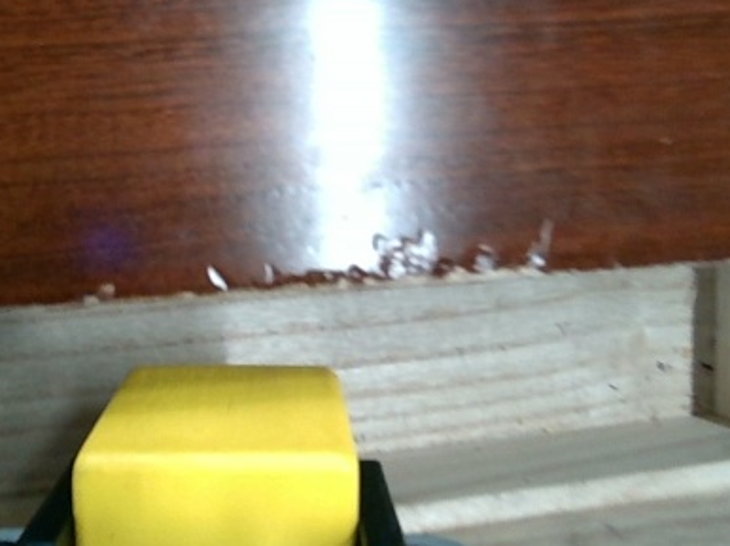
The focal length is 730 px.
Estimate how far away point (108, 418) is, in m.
0.145
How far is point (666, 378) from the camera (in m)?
0.266
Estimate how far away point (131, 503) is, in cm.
12.8
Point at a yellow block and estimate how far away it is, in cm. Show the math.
Pixel: (212, 475)
Opposite edges: (76, 525), (356, 525)
Apparent size = 356 − 76 = 280 px
Physical size ≈ 4.9 cm
Distance = focal length × physical size ÷ apparent size = 730 × 4.9 ÷ 280 = 12.8 cm
